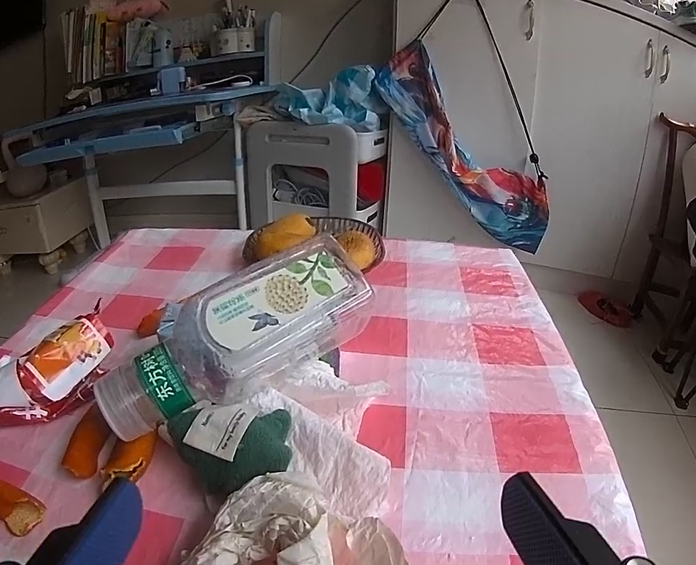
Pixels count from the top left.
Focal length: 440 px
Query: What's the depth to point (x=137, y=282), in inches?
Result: 16.4
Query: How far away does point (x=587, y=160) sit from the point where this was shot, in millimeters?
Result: 1145
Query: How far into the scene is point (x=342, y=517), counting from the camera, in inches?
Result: 7.7
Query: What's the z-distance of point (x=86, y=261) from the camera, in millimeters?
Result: 1382
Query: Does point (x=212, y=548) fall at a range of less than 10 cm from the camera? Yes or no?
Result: No
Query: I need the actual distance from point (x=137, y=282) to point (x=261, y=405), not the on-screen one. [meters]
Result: 0.258
